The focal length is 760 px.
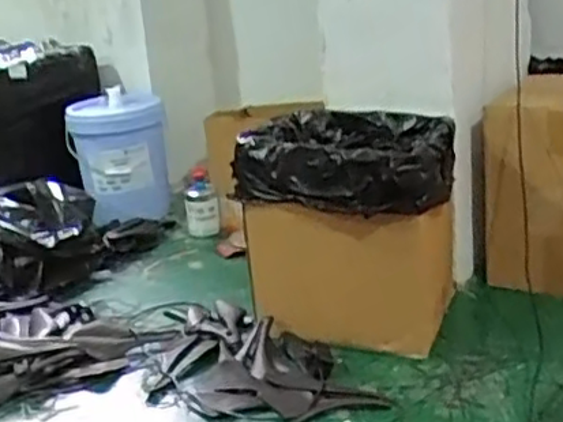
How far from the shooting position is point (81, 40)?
230.7 centimetres

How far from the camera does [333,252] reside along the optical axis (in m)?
1.450

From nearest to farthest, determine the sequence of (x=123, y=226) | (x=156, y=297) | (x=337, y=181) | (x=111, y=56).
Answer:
(x=337, y=181) < (x=156, y=297) < (x=123, y=226) < (x=111, y=56)

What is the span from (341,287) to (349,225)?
132 millimetres

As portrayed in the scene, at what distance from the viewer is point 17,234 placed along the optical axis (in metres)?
1.858

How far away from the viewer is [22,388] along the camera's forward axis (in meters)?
1.432

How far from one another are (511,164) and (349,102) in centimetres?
35.8

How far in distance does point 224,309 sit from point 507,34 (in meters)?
0.869

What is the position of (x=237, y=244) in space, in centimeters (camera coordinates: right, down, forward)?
(-12.0, 9.2, 207.7)

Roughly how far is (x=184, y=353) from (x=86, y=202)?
743 millimetres

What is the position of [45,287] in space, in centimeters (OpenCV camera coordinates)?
(-57.4, 18.8, 182.7)

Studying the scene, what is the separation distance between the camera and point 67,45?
2.320 meters

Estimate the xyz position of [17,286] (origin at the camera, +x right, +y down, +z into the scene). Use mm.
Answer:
(-647, 185, 1831)

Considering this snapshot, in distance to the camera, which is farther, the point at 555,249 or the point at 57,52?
the point at 57,52

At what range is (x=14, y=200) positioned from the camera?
6.197ft

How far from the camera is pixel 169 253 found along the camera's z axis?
207.0cm

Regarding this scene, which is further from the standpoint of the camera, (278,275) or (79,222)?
(79,222)

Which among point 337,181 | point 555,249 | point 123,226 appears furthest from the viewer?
point 123,226

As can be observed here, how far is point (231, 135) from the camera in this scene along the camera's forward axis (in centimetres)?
225.8

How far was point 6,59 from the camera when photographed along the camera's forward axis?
7.172ft

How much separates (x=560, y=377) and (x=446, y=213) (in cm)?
35.7

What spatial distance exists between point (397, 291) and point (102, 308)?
0.691 meters

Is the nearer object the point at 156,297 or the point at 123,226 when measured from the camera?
the point at 156,297
